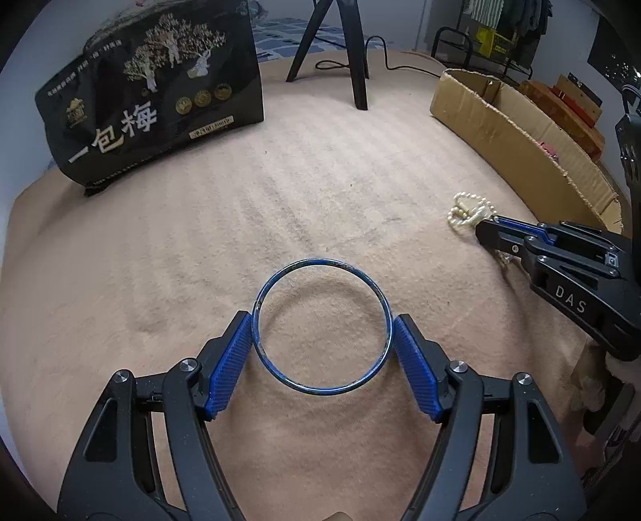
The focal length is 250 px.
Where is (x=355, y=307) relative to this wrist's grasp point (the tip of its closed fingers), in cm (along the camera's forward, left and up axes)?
(0.3, -1.9, 0.4)

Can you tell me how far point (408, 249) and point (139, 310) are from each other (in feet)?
0.594

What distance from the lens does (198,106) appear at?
0.181m

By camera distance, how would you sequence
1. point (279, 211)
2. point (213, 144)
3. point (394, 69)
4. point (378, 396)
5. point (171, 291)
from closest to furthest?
1. point (378, 396)
2. point (171, 291)
3. point (279, 211)
4. point (213, 144)
5. point (394, 69)

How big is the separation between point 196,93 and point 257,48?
47.7 centimetres

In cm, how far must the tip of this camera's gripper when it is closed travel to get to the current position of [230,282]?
5.7

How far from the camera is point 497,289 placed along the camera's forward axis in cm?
13.9

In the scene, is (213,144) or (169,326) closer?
(169,326)

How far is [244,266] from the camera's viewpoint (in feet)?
0.475

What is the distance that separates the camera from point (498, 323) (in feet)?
0.418

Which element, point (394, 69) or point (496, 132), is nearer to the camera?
point (496, 132)

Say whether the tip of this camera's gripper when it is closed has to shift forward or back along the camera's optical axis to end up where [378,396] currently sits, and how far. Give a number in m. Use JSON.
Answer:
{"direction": "back", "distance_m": 0.021}

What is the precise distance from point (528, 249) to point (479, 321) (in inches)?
2.15

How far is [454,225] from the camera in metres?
0.165

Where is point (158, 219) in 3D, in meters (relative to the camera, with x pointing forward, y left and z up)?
(0.161, 0.127, 0.026)

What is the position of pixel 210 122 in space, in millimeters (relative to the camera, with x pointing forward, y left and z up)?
(199, 107, 126)

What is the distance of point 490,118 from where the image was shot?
6.64 inches

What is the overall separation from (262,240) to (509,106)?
1.328 ft

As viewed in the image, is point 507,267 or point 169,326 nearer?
point 169,326

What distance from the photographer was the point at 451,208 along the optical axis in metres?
0.173

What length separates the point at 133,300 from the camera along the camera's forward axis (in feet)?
0.420

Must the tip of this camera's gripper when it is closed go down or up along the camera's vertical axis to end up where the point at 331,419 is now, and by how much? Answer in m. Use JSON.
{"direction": "down", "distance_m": 0.049}

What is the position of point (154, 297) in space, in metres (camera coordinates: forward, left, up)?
(0.131, 0.108, -0.029)

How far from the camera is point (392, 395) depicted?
0.109 metres

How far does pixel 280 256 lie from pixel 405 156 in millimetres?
145

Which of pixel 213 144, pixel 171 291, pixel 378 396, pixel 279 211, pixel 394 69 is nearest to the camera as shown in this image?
pixel 378 396

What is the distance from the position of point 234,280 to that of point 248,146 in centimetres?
13.1
